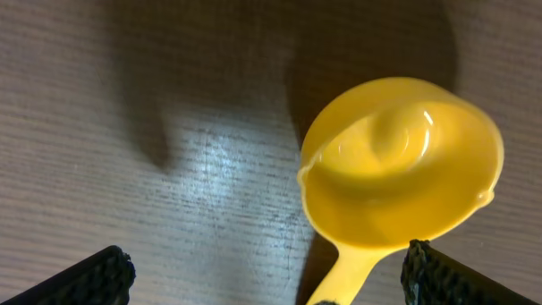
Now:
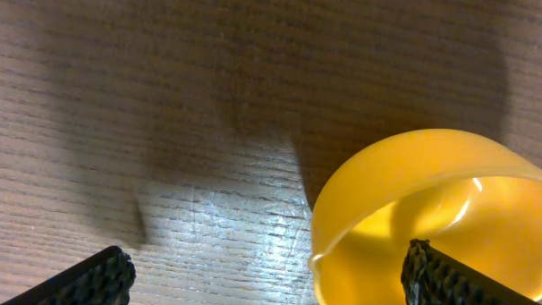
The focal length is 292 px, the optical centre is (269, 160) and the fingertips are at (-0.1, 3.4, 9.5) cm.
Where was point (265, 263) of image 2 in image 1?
[264, 201]
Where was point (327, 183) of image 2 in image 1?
[312, 124]
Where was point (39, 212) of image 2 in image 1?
[83, 152]
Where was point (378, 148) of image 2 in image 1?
[351, 92]
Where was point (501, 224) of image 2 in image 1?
[450, 160]
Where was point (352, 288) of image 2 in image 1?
[335, 215]
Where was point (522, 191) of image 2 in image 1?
[462, 125]
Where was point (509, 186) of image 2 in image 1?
[452, 121]
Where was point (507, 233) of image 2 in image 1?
[454, 167]
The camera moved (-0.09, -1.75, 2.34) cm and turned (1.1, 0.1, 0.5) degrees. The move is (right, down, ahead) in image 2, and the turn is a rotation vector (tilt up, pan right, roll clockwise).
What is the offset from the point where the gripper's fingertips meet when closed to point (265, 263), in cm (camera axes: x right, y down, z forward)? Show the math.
Same point in image 1: (264, 201)
Lens distortion: small
With the camera's turn undone = (264, 201) rotated by (-1.1, -0.1, -0.5) degrees = (264, 207)
Shift in y = 207 - 263 = -56 px
Pixels from centre = 207 - 160 = 47 px
Depth = (focal length × move down - pixels from centre × move ahead) / shift = (292 × (-1.75) - 47 × 2.34) / (-56) = (-511 - 109.98) / (-56) = -620.98 / (-56) = 11.1 cm
Right of the camera = (x - centre x) × depth / focal length = (265 - 269) × 11.1 / 292 = -0.2 cm
Down from the camera = (y - centre y) × depth / focal length = (263 - 160) × 11.1 / 292 = 3.9 cm
Offset = (right, down, depth) - fingertips = (-0.2, 3.9, 11.1) - (-0.1, 3.4, 9.5) = (-0.1, 0.5, 1.6) cm
Is that point where the fingertips would close? maybe
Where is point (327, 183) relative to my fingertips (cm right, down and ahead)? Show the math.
Same point in image 1: (312, 124)
Lens distortion: small
With the camera's turn undone = (312, 124) rotated by (-1.1, -0.1, -0.5) degrees = (311, 129)
Shift in y = 129 - 183 = -54 px
Pixels from centre = 129 - 160 = -31 px
Depth = (focal length × move down - pixels from centre × move ahead) / shift = (292 × (-1.75) - (-31) × 2.34) / (-54) = (-511 - (-72.54)) / (-54) = -438.46 / (-54) = 8.1 cm
Right of the camera = (x - centre x) × depth / focal length = (327 - 269) × 8.1 / 292 = 1.6 cm
Down from the camera = (y - centre y) × depth / focal length = (183 - 160) × 8.1 / 292 = 0.6 cm
Offset = (right, down, depth) - fingertips = (1.6, 0.6, 8.1) - (-0.1, 3.4, 9.5) = (1.7, -2.8, -1.4) cm
Is that point where the fingertips would close? no
